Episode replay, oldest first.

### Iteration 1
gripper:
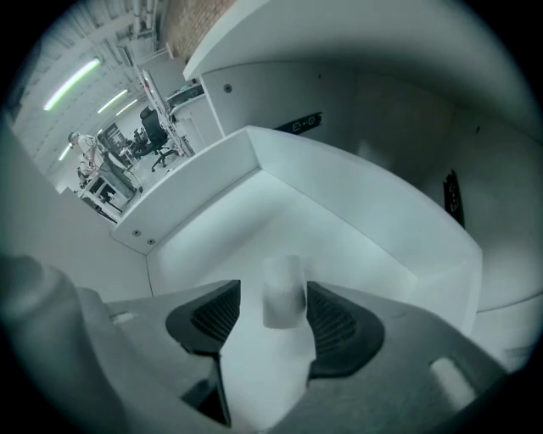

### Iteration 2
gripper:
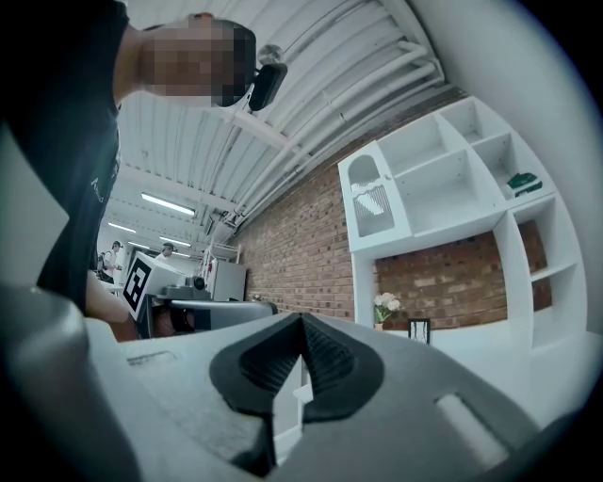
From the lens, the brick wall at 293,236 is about one hundred seventy-seven centimetres away.
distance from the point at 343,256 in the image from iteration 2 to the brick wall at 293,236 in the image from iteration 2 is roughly seventy-eight centimetres
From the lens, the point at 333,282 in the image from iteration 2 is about one hundred sixteen centimetres away.
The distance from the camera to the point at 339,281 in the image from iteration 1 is sixteen centimetres.
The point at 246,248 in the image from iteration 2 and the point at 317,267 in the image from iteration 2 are two hundred fourteen centimetres apart.
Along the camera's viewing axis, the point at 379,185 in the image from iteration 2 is sixty-nine centimetres out.
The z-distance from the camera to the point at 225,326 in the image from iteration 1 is seven centimetres.
